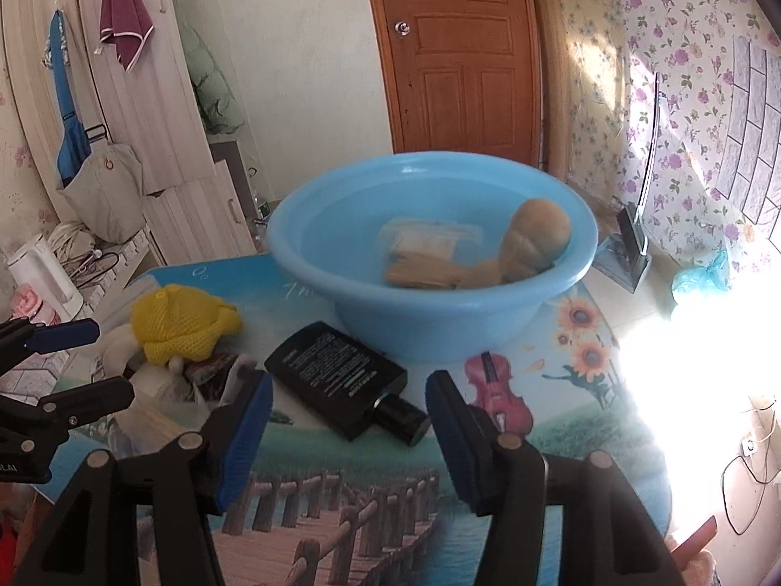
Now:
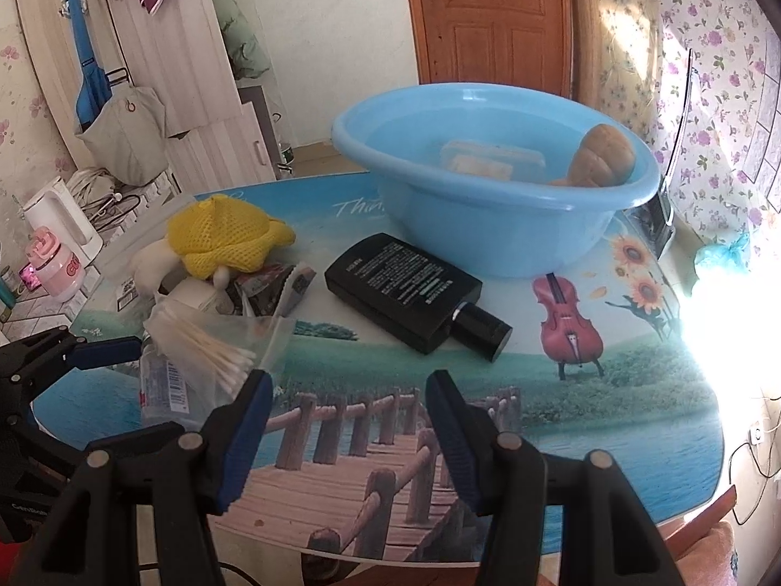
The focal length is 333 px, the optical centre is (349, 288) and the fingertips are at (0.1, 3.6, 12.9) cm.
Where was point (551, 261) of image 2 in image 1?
[484, 342]
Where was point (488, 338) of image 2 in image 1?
[407, 426]
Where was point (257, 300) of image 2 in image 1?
[206, 388]
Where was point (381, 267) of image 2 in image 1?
[313, 359]
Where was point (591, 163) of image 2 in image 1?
[518, 246]
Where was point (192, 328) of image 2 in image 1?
[150, 411]
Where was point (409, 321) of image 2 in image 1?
[333, 412]
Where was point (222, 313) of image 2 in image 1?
[177, 398]
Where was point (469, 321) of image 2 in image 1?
[390, 410]
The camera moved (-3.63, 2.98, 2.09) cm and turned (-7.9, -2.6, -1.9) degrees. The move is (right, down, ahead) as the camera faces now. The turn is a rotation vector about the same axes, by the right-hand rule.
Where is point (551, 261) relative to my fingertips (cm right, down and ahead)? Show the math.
Match in image 1: (484, 342)
Lens distortion: too large to triangulate
Depth ≈ 18.6 cm
Right of the camera ≈ 13.1 cm
Down from the camera ≈ -1.8 cm
Offset = (right, down, depth) − fingertips = (13.1, -1.8, 18.6) − (0.1, 3.6, 12.9) = (13.0, -5.4, 5.7) cm
Would closing now pinch that exact spot? no
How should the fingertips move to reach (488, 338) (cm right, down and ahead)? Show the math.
Match in image 1: (407, 426)
Lens distortion: too large to triangulate
Depth ≈ 16.5 cm
Right of the camera ≈ 7.4 cm
Down from the camera ≈ 2.7 cm
Offset = (right, down, depth) − fingertips = (7.4, 2.7, 16.5) − (0.1, 3.6, 12.9) = (7.3, -0.9, 3.6) cm
Would closing now pinch that exact spot? no
